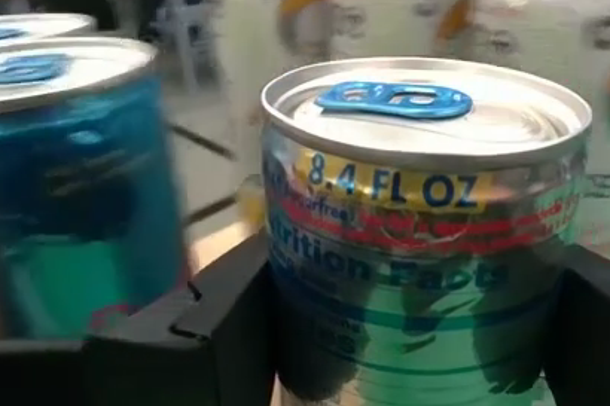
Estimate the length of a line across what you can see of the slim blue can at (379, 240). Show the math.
Actual size ≈ 4.6 cm
Edges: (271, 240), (566, 240)
Size in the image = 566 - 271 = 295 px
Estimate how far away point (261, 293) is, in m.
0.077
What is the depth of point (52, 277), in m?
0.099
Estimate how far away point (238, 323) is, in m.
0.068
